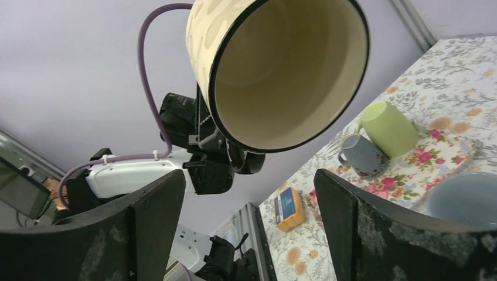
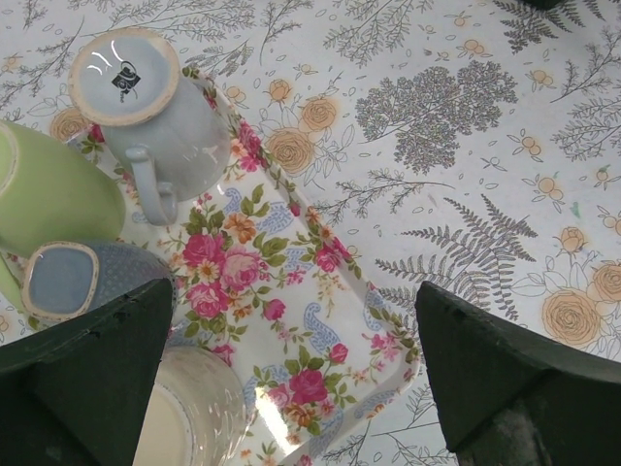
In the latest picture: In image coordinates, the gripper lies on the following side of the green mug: right.
